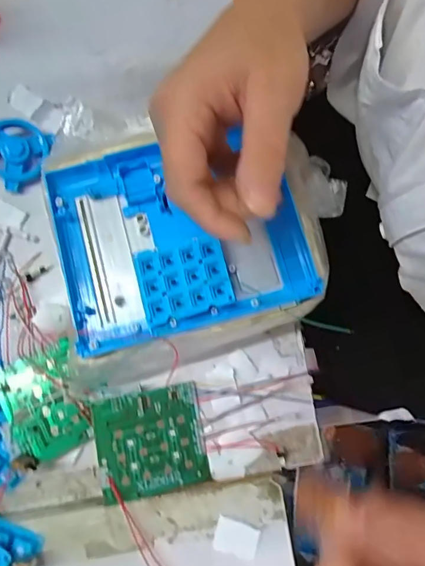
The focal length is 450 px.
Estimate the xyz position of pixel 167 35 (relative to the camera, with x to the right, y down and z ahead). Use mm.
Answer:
(-39, -214, 378)

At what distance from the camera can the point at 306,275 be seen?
304mm

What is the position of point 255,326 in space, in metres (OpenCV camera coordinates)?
(0.029, 0.029, 0.303)

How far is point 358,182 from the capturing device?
0.394m

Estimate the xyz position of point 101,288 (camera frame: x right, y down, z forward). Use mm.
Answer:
(-77, 4, 314)

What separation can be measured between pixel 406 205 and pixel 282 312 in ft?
0.332

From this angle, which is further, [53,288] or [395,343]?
[395,343]

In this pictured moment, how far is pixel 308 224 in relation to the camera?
1.017 ft

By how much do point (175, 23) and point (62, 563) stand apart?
42.1 cm

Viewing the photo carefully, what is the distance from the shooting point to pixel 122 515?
0.995ft

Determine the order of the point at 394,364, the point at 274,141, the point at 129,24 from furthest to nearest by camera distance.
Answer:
the point at 394,364 > the point at 129,24 > the point at 274,141

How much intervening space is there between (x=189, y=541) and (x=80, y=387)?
12.3cm

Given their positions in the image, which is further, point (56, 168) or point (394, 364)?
point (394, 364)

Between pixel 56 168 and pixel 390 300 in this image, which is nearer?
pixel 56 168

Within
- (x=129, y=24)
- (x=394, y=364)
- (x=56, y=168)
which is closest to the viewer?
(x=56, y=168)

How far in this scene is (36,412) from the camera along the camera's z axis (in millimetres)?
314

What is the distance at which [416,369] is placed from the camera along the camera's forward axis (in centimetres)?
41.3

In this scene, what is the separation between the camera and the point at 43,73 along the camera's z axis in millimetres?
368

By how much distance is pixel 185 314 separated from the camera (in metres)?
0.296

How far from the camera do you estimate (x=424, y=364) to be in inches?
16.20

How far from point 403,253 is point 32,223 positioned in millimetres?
273

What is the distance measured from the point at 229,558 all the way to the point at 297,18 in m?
0.322
